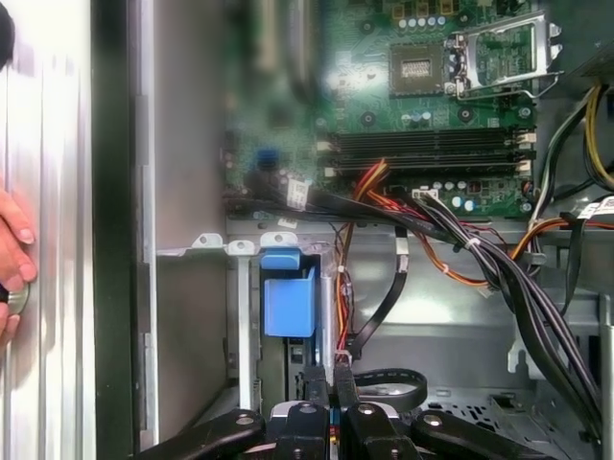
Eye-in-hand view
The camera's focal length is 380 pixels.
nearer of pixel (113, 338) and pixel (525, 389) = pixel (113, 338)
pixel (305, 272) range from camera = 184 mm
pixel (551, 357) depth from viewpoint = 187 mm
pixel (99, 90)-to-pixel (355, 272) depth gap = 156 mm
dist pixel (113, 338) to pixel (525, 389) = 306 mm
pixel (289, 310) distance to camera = 173 mm
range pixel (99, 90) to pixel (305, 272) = 124 mm
